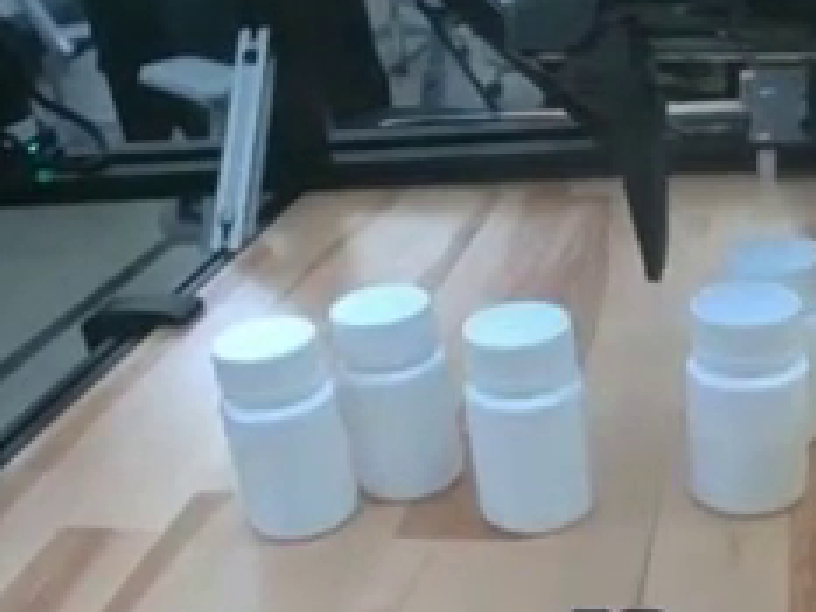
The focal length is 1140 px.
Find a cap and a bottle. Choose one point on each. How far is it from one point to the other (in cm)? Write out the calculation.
Cap: pixel (383, 312), depth ≈ 38.6 cm
Bottle: pixel (274, 386), depth ≈ 37.1 cm
Gap in the image plane ≈ 4.3 cm
Depth gap = 38.6 − 37.1 = 1.5 cm
Total distance = √(gap in the image plane² + depth gap²) = √(4.3² + 1.5²) = 4.6 cm
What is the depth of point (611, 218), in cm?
65.9
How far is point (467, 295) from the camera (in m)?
0.582
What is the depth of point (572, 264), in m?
0.600
